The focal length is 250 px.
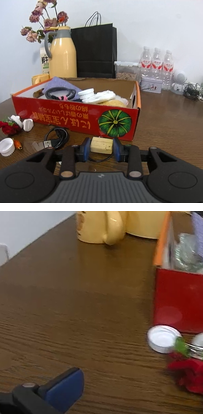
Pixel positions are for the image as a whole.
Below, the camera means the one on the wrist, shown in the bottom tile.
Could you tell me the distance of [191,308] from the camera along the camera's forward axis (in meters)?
0.23

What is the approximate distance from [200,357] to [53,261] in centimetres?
29.8

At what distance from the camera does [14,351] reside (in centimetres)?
24.5

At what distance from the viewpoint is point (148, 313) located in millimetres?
283

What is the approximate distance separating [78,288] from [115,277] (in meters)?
0.06

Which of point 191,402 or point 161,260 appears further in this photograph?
point 161,260

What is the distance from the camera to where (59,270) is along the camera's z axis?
376 mm

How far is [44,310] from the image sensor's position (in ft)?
0.98

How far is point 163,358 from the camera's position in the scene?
22.6cm

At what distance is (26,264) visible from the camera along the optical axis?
0.40 meters

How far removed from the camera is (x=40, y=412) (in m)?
0.08

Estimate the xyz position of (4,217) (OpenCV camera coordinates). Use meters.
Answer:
(-0.375, -0.337, 0.851)

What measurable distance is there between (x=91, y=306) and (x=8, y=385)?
0.14m

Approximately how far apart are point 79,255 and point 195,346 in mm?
280

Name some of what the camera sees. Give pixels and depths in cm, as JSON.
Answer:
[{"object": "white cap", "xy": [163, 338], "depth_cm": 23.1}]

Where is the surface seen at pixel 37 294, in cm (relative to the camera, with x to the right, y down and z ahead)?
(-8.6, -2.3, 32.7)

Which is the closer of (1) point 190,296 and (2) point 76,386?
(2) point 76,386

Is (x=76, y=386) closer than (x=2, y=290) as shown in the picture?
Yes
